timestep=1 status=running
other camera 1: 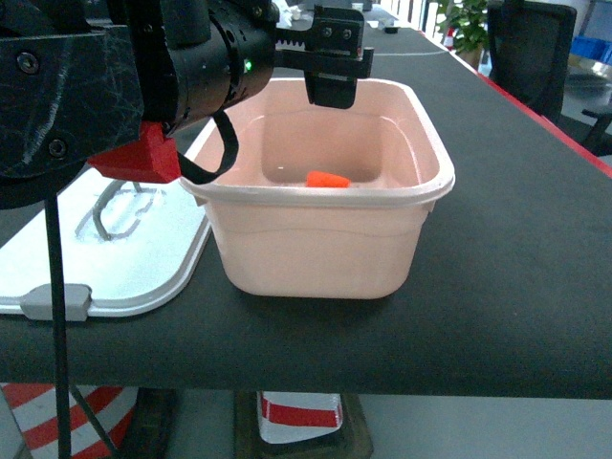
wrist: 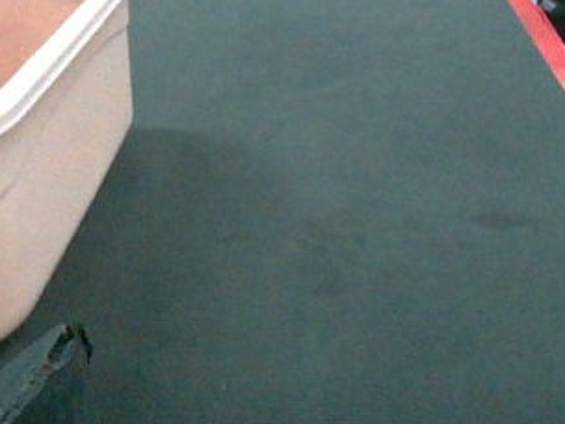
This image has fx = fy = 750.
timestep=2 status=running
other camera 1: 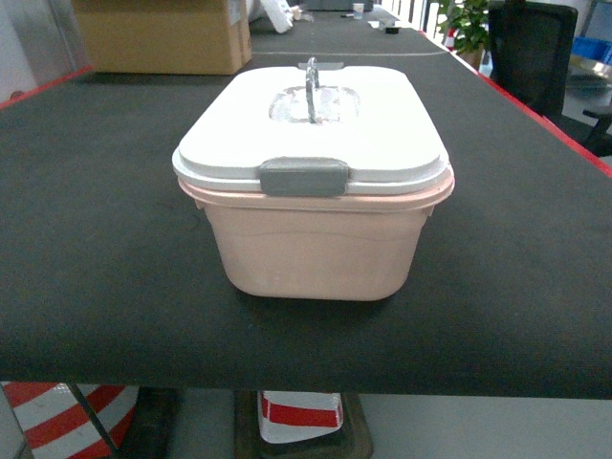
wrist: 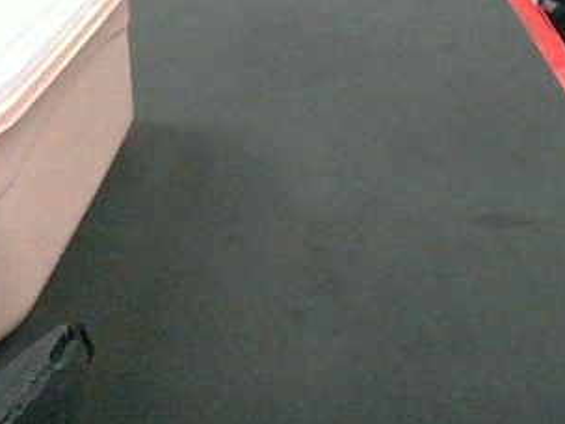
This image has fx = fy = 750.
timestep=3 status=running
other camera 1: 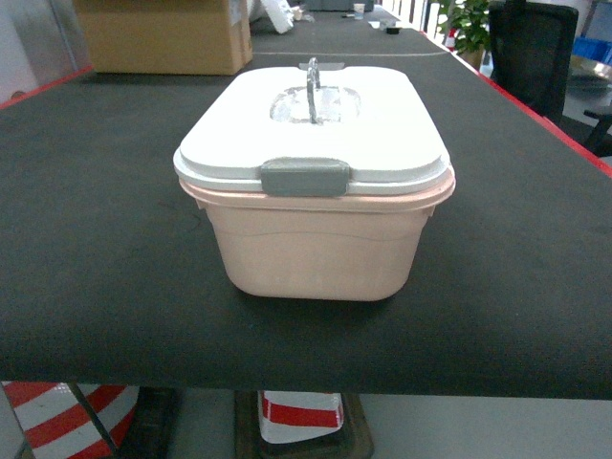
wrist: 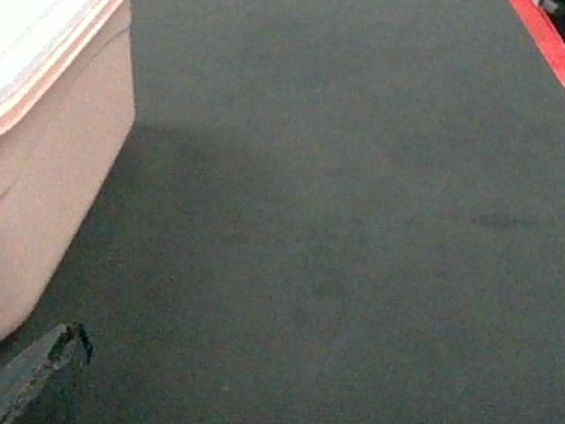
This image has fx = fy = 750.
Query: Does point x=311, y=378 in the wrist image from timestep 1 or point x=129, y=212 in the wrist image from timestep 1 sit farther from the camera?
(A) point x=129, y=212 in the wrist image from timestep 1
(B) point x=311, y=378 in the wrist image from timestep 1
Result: A
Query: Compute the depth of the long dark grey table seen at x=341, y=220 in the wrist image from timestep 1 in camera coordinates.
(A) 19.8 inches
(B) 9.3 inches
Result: A
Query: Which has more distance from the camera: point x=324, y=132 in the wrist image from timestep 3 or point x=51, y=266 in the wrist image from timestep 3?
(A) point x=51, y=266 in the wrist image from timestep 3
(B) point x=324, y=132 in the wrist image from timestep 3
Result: B
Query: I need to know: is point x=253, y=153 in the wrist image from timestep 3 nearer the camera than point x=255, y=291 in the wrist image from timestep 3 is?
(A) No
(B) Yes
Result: A
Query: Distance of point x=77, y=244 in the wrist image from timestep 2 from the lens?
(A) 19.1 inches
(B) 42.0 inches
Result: A
